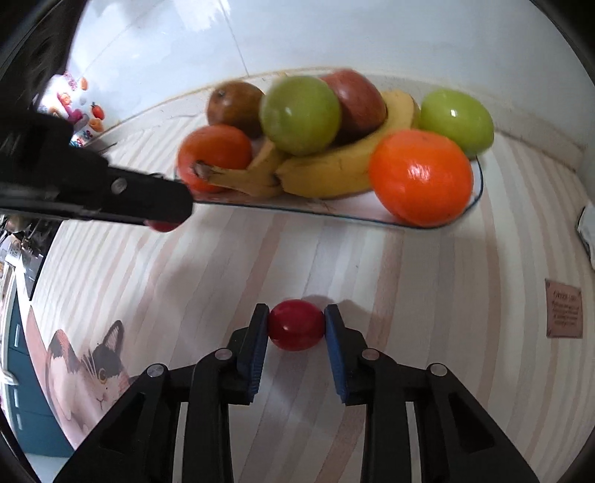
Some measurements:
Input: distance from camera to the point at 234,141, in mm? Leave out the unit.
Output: 158
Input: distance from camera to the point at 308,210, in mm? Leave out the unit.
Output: 153
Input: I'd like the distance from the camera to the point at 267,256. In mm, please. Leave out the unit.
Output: 160
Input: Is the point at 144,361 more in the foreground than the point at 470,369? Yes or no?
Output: no
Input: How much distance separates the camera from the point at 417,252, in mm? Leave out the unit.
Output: 138
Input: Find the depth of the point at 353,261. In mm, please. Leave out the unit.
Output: 145
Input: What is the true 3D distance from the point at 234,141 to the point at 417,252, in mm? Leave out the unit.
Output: 156
